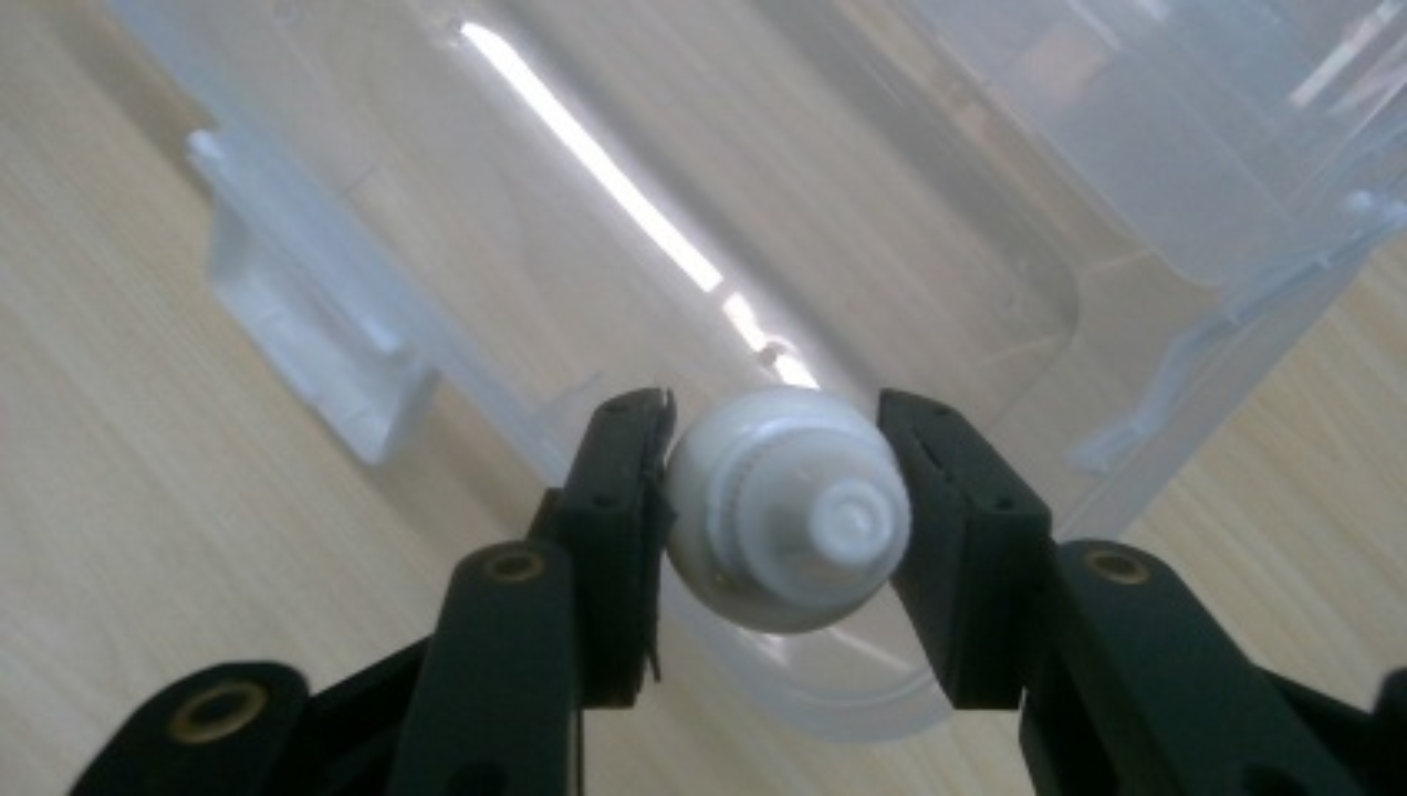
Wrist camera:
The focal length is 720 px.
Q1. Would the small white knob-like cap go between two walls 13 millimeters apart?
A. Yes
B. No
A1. B. No

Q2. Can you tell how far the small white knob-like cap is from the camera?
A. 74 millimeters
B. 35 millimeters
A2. A. 74 millimeters

